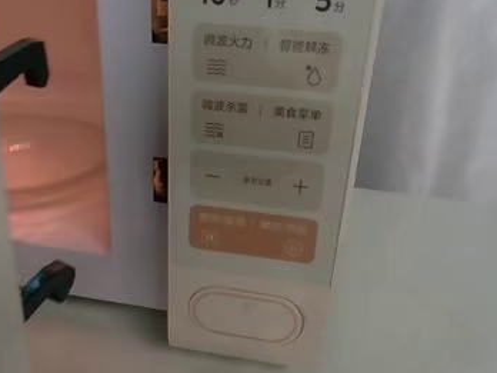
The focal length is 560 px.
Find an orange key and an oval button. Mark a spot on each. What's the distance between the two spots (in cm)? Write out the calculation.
Orange key: pixel (253, 230), depth ≈ 25.7 cm
Oval button: pixel (246, 315), depth ≈ 27.9 cm
Gap in the image plane ≈ 4.2 cm
Depth gap = 27.9 − 25.7 = 2.2 cm
Distance = √(gap in the image plane² + depth gap²) = √(4.2² + 2.2²) = 4.7 cm
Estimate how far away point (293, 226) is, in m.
0.25
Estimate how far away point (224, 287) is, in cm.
27.5
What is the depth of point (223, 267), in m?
0.27
